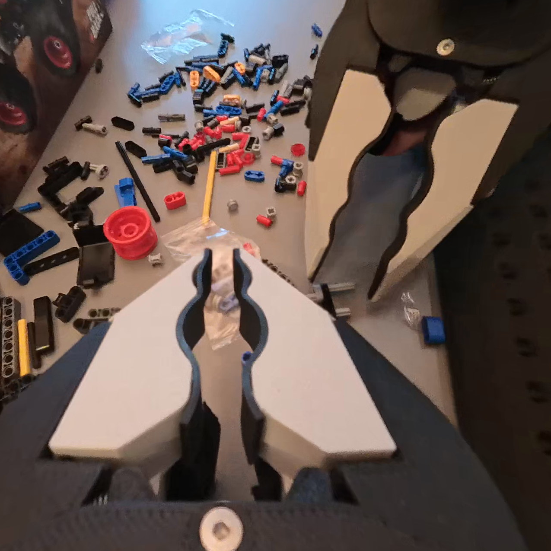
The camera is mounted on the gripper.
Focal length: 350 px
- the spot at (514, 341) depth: 18.8 cm.
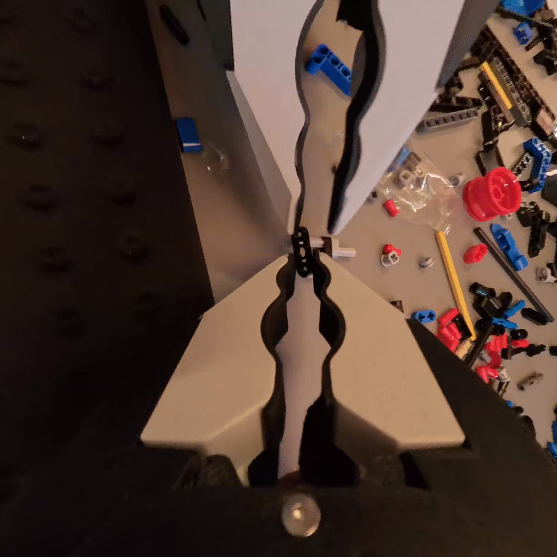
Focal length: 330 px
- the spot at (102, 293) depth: 12.1 cm.
